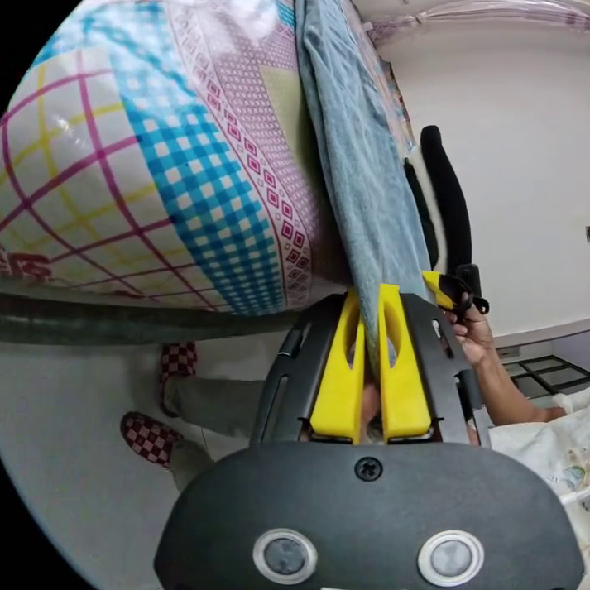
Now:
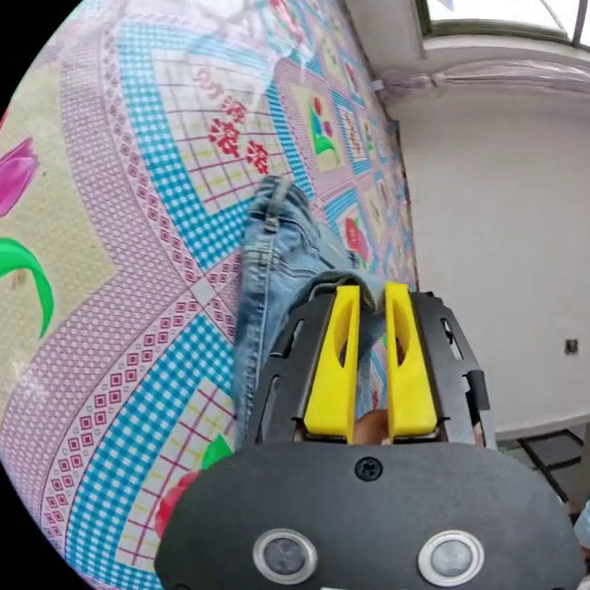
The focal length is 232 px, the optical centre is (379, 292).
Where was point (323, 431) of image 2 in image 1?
on the gripper
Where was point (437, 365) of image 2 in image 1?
moved
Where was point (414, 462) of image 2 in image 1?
on the gripper
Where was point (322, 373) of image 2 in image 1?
moved
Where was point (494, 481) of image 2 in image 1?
on the gripper
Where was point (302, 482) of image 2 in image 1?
on the gripper
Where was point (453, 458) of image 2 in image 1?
on the gripper
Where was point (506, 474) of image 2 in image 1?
on the gripper
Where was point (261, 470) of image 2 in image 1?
on the gripper
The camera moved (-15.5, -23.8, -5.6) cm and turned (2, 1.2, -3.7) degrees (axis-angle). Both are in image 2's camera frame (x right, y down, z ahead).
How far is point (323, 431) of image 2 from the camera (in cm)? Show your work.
In image 1: it moves with the camera, so can't triangulate
Depth ≈ 6.1 cm
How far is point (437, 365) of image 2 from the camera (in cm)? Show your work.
In image 1: it moved, so can't triangulate
Depth ≈ 7.9 cm
